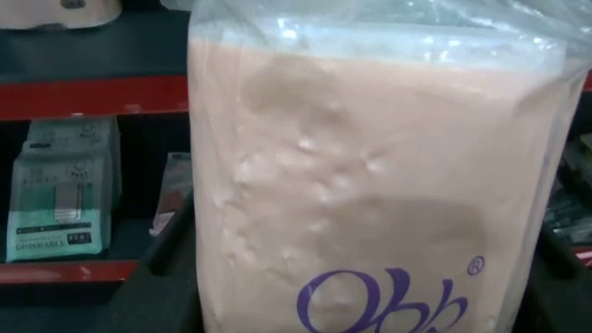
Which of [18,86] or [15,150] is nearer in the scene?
[18,86]

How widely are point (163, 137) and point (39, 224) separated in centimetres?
29.2

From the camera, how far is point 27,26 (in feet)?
1.65

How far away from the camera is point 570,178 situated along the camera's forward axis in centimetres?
79.0

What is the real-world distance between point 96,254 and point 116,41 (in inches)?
17.93

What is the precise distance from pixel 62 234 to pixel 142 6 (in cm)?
47.7

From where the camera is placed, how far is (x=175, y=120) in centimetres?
85.7

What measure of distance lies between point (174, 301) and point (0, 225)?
983mm

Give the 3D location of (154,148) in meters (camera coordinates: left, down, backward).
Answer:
(0.325, -0.039, -0.904)

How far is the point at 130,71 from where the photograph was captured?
0.44 meters

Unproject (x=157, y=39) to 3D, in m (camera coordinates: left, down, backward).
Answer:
(0.167, -0.153, -0.478)

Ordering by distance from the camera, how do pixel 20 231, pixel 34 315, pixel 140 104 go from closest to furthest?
pixel 140 104 → pixel 20 231 → pixel 34 315

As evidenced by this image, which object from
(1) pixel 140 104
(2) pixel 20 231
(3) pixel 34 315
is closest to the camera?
(1) pixel 140 104

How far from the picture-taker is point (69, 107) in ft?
1.47

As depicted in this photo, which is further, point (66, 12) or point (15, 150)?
point (15, 150)

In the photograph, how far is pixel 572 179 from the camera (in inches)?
31.04

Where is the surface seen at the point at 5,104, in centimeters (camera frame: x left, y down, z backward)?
(32.7, -7.0, -45.1)

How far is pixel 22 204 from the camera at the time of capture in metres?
0.77

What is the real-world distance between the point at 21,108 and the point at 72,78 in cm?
7.0

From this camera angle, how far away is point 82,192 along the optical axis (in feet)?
2.54

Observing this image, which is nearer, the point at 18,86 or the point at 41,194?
the point at 18,86

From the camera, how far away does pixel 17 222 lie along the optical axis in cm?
76.1

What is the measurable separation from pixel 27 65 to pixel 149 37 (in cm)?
13.9
